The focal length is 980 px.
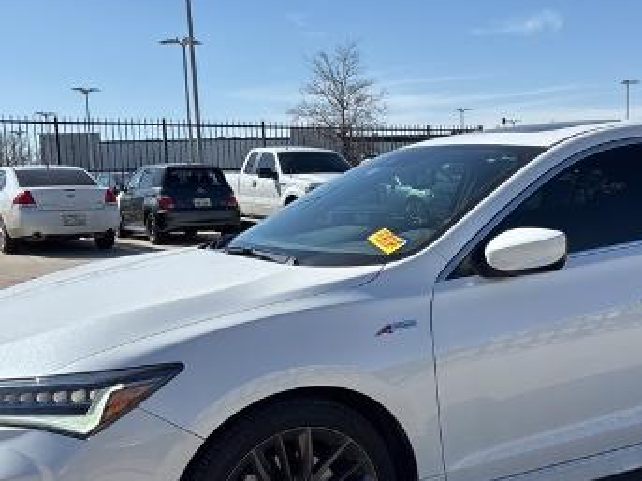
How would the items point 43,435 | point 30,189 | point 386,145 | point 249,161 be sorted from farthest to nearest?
point 386,145, point 249,161, point 30,189, point 43,435

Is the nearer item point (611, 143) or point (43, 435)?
point (43, 435)

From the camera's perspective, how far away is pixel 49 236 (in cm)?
1705

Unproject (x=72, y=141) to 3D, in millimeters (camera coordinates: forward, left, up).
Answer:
(29440, 7147, 2829)

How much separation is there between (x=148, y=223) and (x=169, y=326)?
16454mm

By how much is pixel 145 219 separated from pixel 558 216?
16441mm

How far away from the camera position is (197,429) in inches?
118

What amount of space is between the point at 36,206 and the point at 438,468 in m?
14.4

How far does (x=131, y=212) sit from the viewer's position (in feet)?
67.4

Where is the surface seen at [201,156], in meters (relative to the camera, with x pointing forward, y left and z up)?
(27.62, 3.26, 2.29)

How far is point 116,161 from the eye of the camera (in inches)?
1320

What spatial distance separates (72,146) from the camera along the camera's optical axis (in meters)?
30.1

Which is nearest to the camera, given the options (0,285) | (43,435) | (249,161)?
(43,435)

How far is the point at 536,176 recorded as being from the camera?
377 cm

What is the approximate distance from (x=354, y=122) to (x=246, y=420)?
40.2 meters

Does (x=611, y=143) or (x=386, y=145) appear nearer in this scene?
(x=611, y=143)

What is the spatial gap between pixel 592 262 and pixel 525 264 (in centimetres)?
45

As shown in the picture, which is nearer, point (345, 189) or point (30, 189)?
point (345, 189)

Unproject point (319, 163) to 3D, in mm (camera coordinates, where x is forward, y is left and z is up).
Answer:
(20049, 20, 1544)

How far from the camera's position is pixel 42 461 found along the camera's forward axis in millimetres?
2879

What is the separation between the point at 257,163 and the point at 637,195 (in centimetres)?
1729

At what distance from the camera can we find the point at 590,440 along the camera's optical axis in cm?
366

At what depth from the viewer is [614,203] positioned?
12.9 feet
